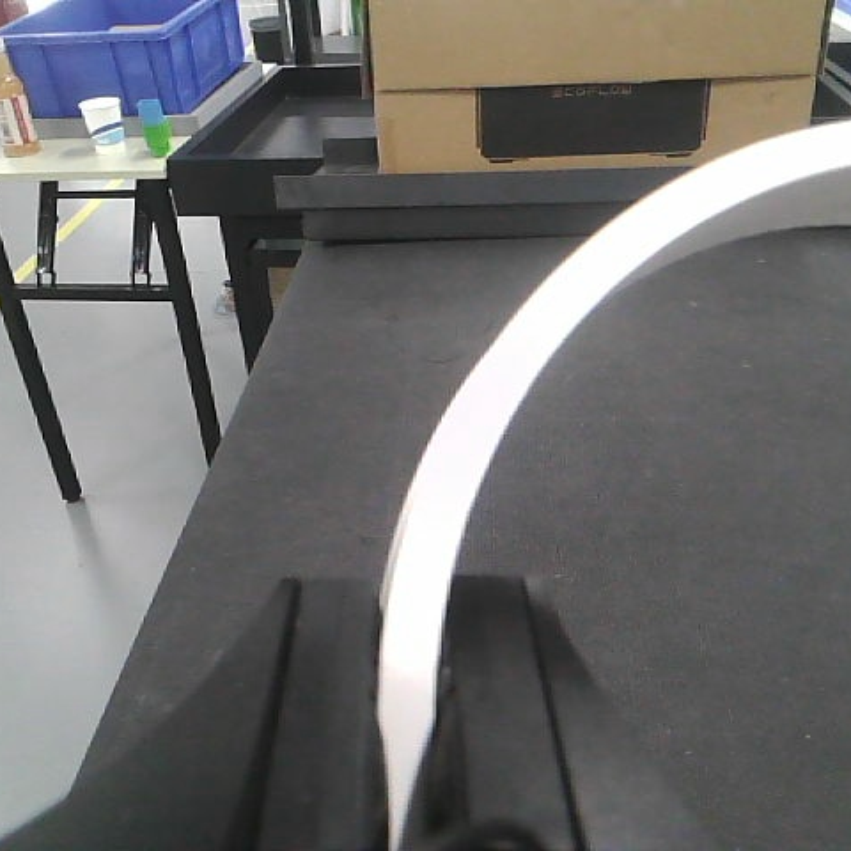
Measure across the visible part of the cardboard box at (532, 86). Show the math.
Actual size: about 45.7 cm
Opposite edges: (374, 86), (812, 86)
Size in the image = 812 - 374 = 438 px
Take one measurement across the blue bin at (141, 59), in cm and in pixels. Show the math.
Actual size: about 45.6 cm
Opposite edges: (11, 59), (243, 59)
Size in the image = 243 - 11 = 232 px
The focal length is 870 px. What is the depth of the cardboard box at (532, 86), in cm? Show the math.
Distance from the camera = focal length * actual size / size in the image = 870 * 45.7 / 438 = 90.8 cm
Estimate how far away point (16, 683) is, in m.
1.455
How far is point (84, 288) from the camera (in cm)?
158.6
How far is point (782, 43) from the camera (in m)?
0.892
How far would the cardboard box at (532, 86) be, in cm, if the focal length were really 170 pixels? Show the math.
Distance from the camera = focal length * actual size / size in the image = 170 * 45.7 / 438 = 17.7 cm
